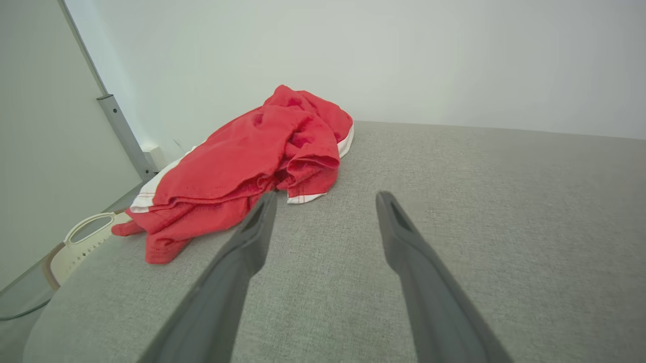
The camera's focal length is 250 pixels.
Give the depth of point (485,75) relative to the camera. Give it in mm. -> about 518mm
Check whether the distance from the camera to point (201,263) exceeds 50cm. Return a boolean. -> false
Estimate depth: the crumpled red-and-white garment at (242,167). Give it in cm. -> about 27.1cm
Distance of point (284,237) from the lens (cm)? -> about 23.8cm
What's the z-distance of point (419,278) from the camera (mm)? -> about 72mm
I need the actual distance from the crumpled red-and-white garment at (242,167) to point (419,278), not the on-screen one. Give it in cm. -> about 23.8cm
